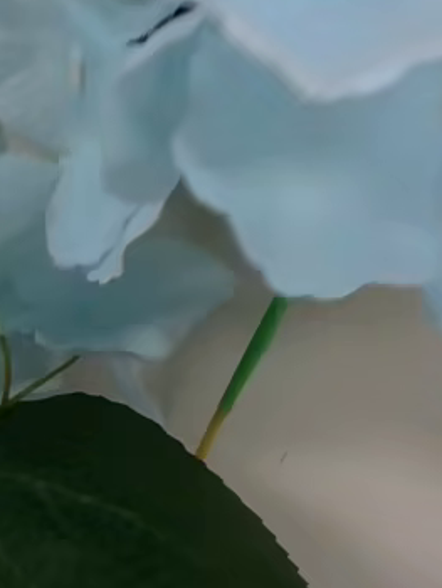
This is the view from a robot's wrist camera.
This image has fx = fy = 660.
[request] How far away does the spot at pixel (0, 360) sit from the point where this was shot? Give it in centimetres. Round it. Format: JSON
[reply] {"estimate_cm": 13}
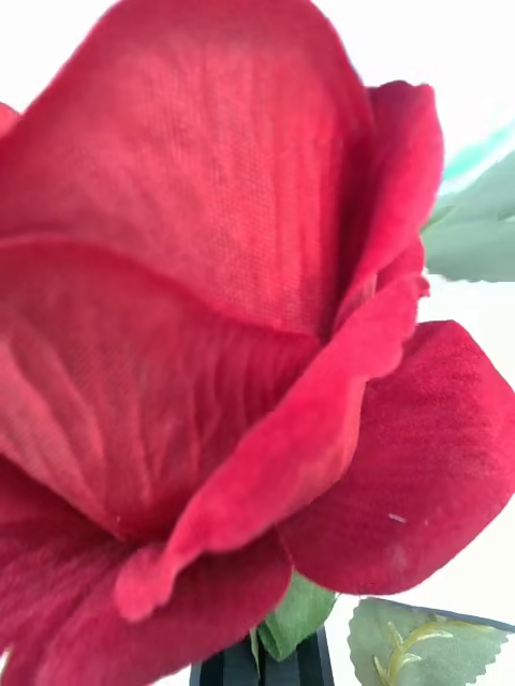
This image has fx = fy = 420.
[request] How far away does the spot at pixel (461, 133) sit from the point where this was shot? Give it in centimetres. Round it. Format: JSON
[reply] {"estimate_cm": 17}
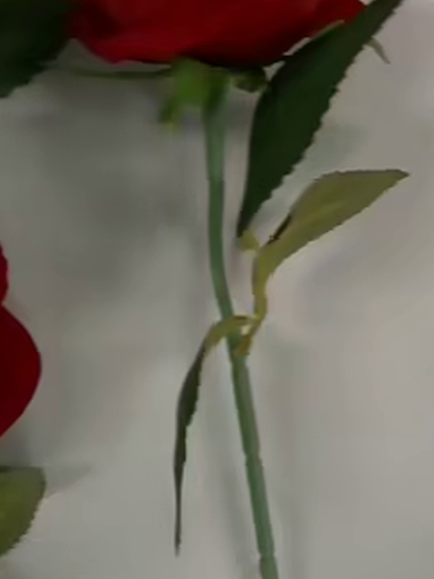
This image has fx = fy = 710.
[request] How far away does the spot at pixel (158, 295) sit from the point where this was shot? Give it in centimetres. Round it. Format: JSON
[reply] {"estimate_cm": 23}
